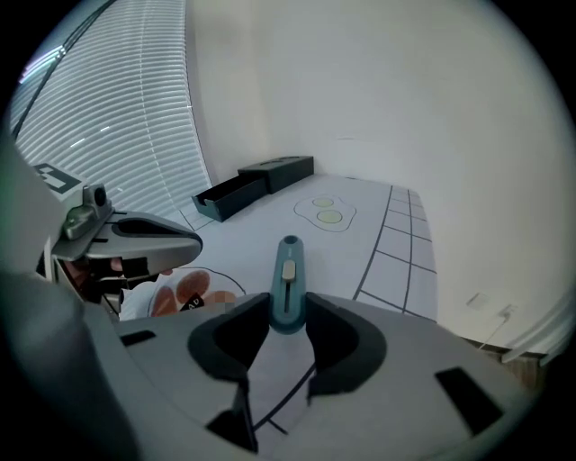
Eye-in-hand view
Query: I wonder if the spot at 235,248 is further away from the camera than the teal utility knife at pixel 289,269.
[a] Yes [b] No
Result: a
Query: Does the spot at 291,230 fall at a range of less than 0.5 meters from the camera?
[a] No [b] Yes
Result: b
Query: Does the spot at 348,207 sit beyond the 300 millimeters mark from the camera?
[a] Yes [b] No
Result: b
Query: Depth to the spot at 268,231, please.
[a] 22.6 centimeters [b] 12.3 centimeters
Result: a
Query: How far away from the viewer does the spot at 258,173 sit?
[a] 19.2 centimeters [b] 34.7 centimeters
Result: b
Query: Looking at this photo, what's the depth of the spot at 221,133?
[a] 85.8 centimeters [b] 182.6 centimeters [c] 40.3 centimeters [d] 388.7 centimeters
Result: c
